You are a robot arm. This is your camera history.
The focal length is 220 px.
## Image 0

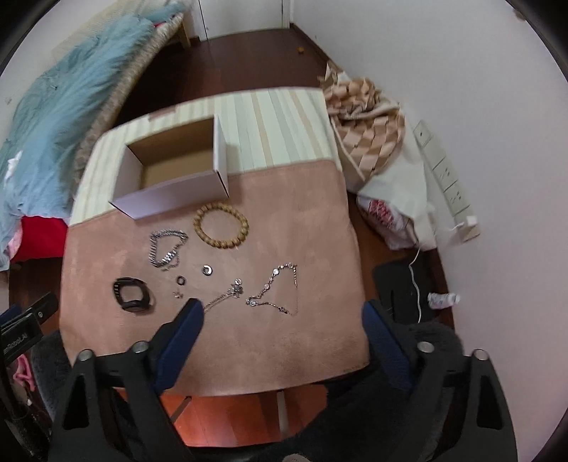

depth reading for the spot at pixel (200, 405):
58 cm
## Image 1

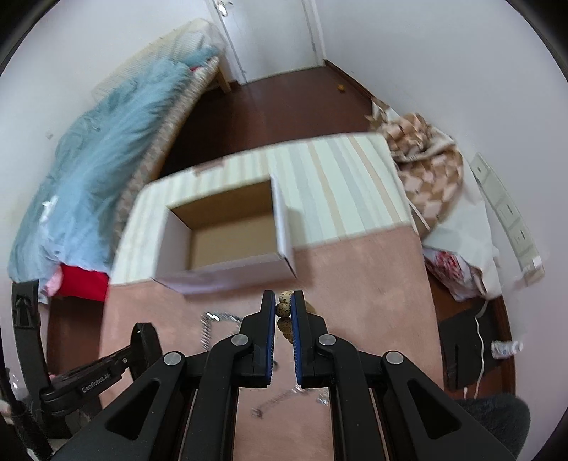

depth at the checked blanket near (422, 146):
59 cm
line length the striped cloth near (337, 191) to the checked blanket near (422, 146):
53 cm
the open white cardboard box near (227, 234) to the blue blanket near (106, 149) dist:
53 cm
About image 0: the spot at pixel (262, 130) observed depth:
37 cm
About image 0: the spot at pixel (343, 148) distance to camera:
68 cm
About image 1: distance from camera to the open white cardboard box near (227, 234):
34 cm
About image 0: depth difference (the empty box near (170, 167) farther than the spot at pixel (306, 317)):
7 cm
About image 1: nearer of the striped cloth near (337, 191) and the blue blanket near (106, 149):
the striped cloth
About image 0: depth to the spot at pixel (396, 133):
60 cm
